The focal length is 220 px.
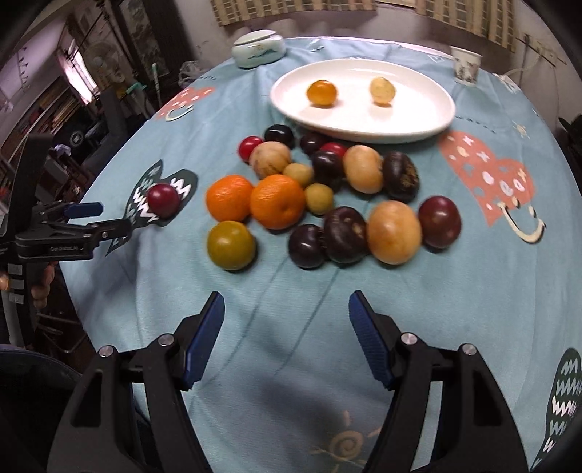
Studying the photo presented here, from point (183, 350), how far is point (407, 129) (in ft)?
0.941

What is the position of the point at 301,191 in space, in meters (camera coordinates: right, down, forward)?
(0.010, -0.037, 0.174)

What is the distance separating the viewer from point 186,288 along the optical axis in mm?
180

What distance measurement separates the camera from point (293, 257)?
0.166m

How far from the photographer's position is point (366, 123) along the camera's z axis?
23.2 centimetres

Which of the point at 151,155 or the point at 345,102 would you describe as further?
the point at 151,155

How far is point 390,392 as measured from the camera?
0.369 ft

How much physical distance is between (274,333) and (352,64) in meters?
0.418

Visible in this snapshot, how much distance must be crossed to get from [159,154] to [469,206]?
1.391 feet

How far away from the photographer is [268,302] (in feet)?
0.531

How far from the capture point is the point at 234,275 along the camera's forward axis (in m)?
0.178

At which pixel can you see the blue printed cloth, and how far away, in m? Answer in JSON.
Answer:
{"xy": [291, 364], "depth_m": 0.137}

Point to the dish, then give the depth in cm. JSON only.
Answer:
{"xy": [357, 120], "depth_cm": 23.7}

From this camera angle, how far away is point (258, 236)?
7.57 inches

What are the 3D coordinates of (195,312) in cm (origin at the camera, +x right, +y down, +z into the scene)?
(-7.7, 6.2, 16.8)

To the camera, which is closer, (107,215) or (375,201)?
(375,201)

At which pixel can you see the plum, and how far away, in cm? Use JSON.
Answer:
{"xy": [163, 199], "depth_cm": 21.3}

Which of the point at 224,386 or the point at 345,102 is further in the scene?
the point at 345,102

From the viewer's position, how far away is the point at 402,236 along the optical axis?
13.4 centimetres

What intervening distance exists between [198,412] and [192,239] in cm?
15.7
